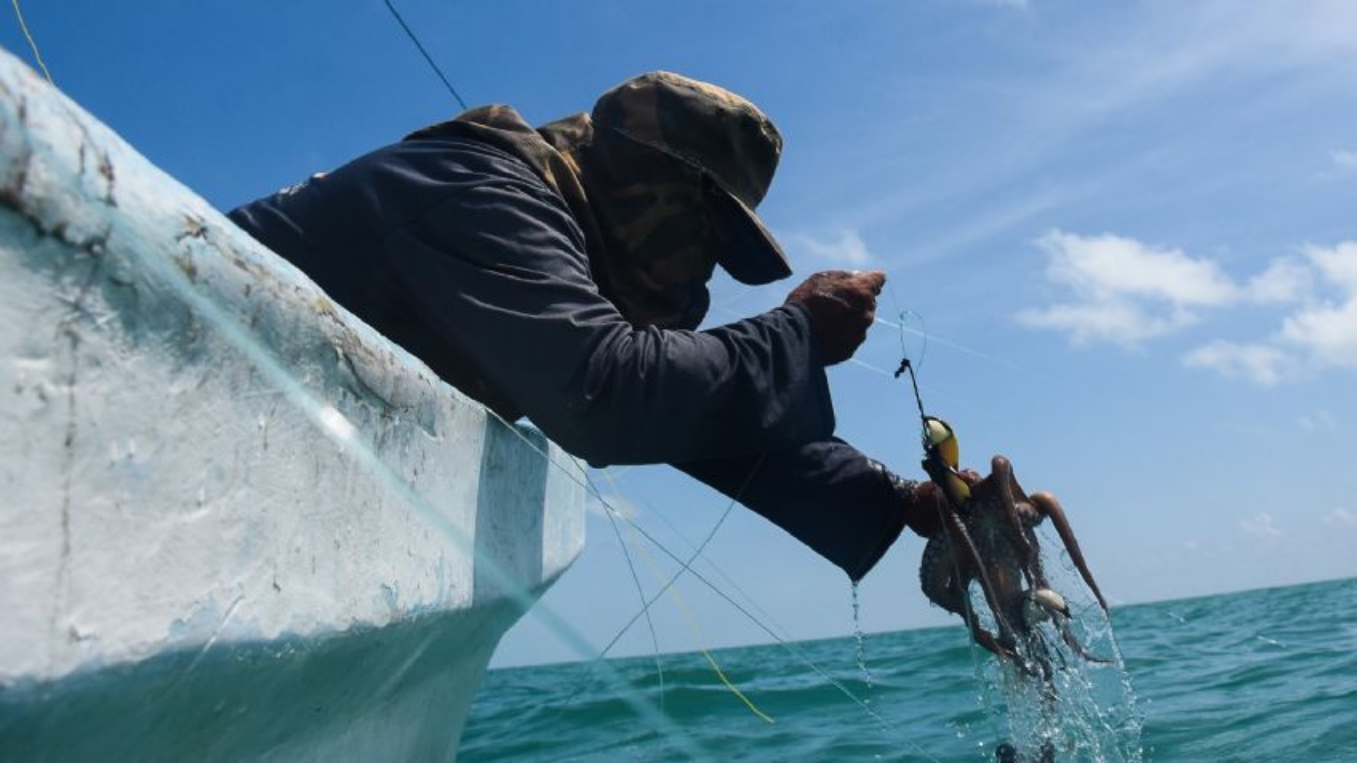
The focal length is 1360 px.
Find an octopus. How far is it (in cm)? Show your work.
Location: (999, 560)
Edges: (935, 419), (1047, 675)
Size in the image = sqrt((1047 - 935)^2 + (675 - 419)^2) = 279 px
Actual size ≈ 39.8 cm
Depth = focal length * actual size / size in the image = 1360 * 39.8 / 279 = 194.0 cm
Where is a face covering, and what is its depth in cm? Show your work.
Location: (652, 232)
Edges: (624, 139), (679, 328)
Size in the image = sqrt((679 - 624)^2 + (328 - 139)^2) = 197 px
Actual size ≈ 25.7 cm
Depth = focal length * actual size / size in the image = 1360 * 25.7 / 197 = 177.4 cm
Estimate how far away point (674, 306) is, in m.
1.85
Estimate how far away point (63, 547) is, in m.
0.87
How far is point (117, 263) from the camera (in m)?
0.90
